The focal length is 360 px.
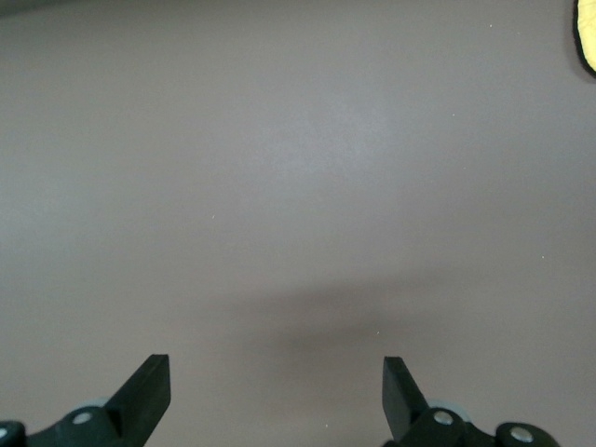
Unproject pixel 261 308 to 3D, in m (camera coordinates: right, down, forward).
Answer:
(-0.059, 0.120, 0.532)

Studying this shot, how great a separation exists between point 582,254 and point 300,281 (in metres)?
0.394

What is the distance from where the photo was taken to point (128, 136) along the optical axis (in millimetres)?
537

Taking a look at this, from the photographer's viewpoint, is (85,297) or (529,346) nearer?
(529,346)

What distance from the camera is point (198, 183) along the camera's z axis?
532 mm

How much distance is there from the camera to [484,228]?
0.503 m

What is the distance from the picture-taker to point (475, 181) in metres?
0.500

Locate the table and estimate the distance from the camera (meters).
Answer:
[298, 186], 0.519 meters

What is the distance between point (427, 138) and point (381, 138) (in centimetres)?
6.4

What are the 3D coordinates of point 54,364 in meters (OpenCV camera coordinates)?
(-0.392, 0.218, 0.568)

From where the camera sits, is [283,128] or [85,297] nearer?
[283,128]

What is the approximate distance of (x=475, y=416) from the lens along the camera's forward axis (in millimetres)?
519

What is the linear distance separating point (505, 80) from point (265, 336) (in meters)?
0.494

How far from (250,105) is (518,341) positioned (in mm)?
509

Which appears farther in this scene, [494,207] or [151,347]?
[151,347]

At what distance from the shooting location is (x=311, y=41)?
1.665 ft

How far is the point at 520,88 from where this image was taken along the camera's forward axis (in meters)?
0.489

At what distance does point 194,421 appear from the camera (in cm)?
55.4
